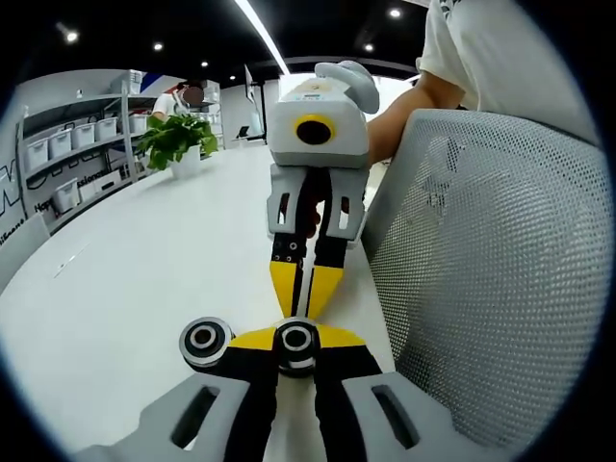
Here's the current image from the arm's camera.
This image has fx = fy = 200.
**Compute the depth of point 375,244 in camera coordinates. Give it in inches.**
9.8 in, roughly.

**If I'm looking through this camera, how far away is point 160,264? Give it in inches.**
8.8 in.

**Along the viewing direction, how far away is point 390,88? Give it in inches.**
Close to 168.1 in.

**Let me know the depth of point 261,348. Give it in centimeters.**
Point 261,348 sits about 8.4 cm away.

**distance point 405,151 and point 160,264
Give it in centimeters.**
Around 35.6 cm, point to point.

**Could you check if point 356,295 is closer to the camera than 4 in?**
No.

